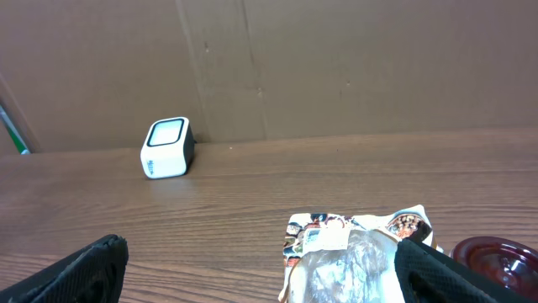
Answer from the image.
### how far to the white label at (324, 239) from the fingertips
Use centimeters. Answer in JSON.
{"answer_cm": 19.9}

